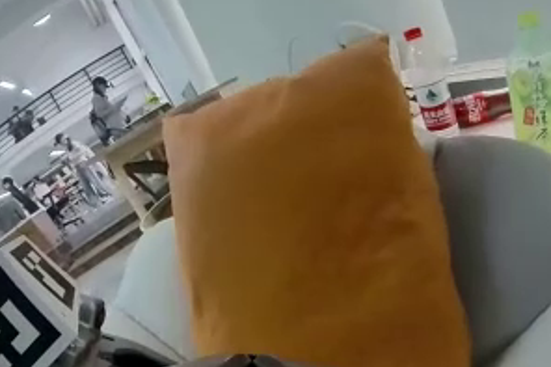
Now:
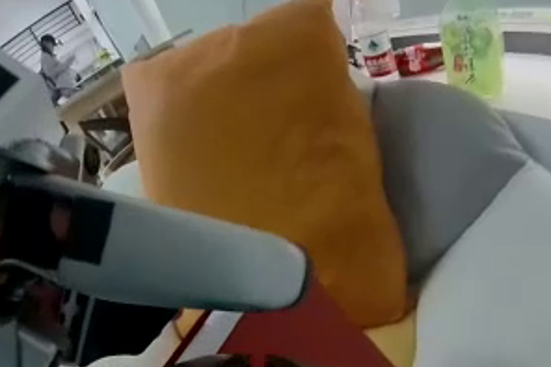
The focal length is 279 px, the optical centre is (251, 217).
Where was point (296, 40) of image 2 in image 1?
[354, 94]
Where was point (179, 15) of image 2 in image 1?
[226, 62]
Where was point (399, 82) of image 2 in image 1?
[463, 139]
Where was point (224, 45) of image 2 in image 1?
[272, 100]
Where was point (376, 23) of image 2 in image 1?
[434, 70]
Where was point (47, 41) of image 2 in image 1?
[99, 83]
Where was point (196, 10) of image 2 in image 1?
[242, 57]
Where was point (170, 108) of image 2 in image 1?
[212, 168]
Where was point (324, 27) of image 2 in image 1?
[383, 79]
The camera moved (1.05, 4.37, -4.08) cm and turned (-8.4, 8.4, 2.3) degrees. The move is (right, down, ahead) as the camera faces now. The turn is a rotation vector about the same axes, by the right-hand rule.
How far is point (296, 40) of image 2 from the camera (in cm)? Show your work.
In image 1: (354, 94)
Lens distortion: too large to triangulate
Depth by eye ≈ 34.8 cm
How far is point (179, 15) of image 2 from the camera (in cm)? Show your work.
In image 1: (226, 62)
Lens distortion: too large to triangulate
Depth by eye ≈ 158.4 cm
